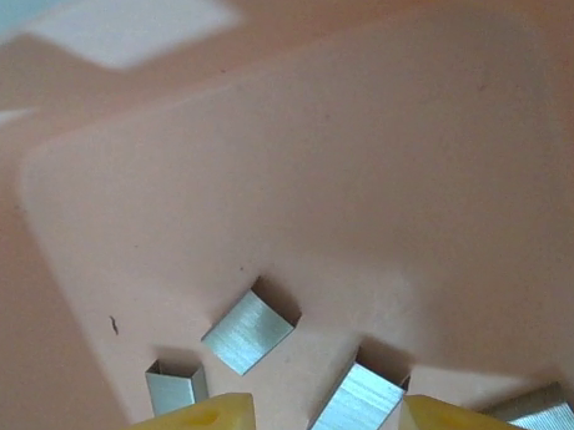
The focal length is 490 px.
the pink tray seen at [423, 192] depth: 3.4 in.
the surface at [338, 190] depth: 3.6 in.
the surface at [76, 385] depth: 4.8 in.
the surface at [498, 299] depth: 3.5 in.
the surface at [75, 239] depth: 4.6 in.
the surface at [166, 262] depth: 4.3 in.
